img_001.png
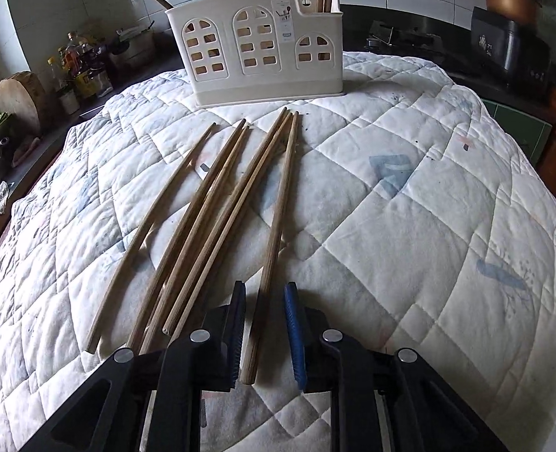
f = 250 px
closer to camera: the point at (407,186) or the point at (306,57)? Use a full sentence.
Comparing the point at (407,186) and the point at (306,57), the smaller distance from the camera belongs to the point at (407,186).

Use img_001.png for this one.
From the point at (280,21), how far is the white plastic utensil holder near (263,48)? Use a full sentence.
From the point at (280,21) to the white plastic utensil holder near (263,48) it is 39 mm.

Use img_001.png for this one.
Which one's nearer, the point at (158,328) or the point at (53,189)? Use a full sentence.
Between the point at (53,189) and the point at (158,328), the nearer to the camera turns out to be the point at (158,328).

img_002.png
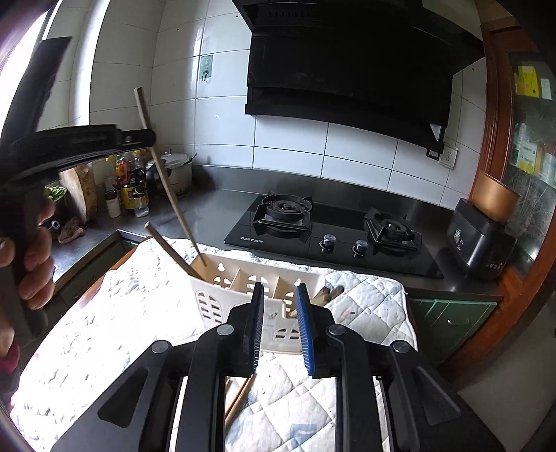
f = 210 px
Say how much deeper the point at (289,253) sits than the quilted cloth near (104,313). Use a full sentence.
Subtracting the depth of the quilted cloth near (104,313) from that of the point at (289,253) gives 306 mm.

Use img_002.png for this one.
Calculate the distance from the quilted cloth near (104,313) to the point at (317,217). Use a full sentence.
The straight-line distance between the quilted cloth near (104,313) and the point at (317,217) is 797 mm.

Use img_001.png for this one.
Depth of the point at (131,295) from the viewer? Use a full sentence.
Measured from the camera, the point at (131,295) is 135 mm away.

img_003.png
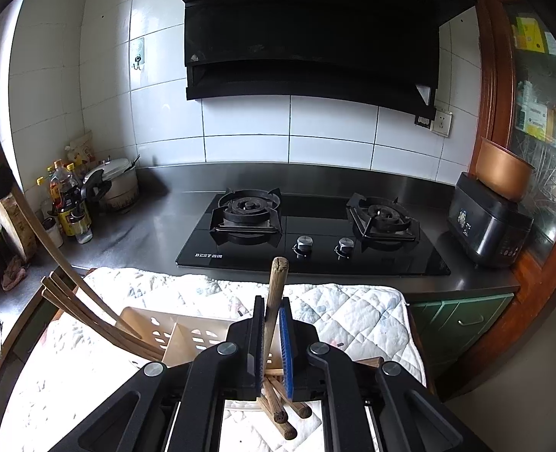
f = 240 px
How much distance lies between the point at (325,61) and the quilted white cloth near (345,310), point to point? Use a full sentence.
Going straight from the point at (325,61) to the quilted white cloth near (345,310) covers 721 mm.

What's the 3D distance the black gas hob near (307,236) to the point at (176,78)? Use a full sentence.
From the black gas hob near (307,236) to the point at (176,78) it is 776 mm.

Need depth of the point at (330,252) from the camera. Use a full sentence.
The scene depth at the point at (330,252) is 607 mm.

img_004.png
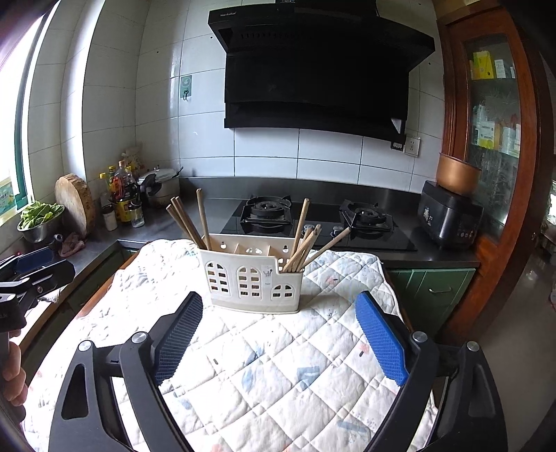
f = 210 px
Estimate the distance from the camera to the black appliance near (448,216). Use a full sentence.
The z-distance from the camera to the black appliance near (448,216) is 647 mm.

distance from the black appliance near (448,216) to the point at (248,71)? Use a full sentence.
The real-world distance between the black appliance near (448,216) and the point at (248,71) is approximately 1068 mm.

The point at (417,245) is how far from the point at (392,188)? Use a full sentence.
As the crow flies, the point at (392,188) to the point at (417,245) is 456 mm.

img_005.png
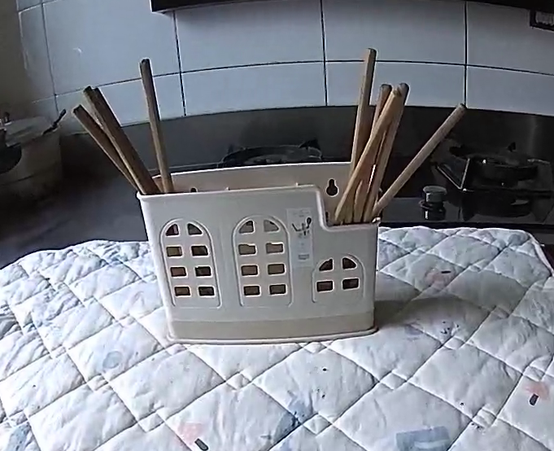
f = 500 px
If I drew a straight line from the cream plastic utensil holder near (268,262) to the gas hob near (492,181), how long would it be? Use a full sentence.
A string stretched from the cream plastic utensil holder near (268,262) to the gas hob near (492,181) would measure 631 mm.

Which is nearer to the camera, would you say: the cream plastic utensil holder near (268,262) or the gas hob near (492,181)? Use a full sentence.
Measured from the camera, the closer of the cream plastic utensil holder near (268,262) and the gas hob near (492,181) is the cream plastic utensil holder.

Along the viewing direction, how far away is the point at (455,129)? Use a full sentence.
The point at (455,129) is at a depth of 1134 mm.

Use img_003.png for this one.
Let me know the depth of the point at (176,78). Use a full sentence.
The point at (176,78) lies at roughly 722 mm from the camera.

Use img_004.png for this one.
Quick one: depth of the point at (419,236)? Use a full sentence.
The scene depth at the point at (419,236) is 799 mm.

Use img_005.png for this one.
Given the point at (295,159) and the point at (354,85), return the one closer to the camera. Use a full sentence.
Out of the point at (295,159) and the point at (354,85), closest to the camera is the point at (295,159).

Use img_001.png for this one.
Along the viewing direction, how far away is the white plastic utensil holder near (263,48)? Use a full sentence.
The range from the camera to the white plastic utensil holder near (263,48) is 225 mm.

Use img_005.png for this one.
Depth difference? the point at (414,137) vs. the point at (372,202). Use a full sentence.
The distance from the camera to the point at (414,137) exceeds that to the point at (372,202) by 758 mm.

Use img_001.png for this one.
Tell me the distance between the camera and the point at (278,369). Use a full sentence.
The scene depth at the point at (278,369) is 106 mm.

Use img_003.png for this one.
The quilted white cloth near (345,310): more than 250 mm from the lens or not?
Yes.

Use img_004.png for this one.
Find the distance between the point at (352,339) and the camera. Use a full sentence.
By my estimate, the point at (352,339) is 358 mm from the camera.

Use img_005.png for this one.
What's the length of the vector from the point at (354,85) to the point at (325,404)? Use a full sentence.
Measured point to point, the point at (354,85) and the point at (325,404) are 926 mm apart.

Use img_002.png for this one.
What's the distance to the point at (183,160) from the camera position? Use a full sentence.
The camera sees the point at (183,160) at a depth of 897 mm.

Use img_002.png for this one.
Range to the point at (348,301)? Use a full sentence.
The camera is separated from the point at (348,301) by 446 mm.

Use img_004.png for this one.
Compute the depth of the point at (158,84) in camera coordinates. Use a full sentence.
Looking through the camera, the point at (158,84) is about 864 mm away.

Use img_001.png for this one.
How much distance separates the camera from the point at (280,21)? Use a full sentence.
The point at (280,21) has a depth from the camera of 197 mm.

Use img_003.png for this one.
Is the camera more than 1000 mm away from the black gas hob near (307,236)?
No.

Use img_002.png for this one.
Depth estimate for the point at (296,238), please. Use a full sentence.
Measured from the camera, the point at (296,238) is 711 mm away.

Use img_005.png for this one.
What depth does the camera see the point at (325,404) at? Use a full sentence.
In camera coordinates, the point at (325,404) has a depth of 357 mm.

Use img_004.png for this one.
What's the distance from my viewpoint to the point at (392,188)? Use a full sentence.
Along the camera's viewing axis, the point at (392,188) is 1060 mm out.

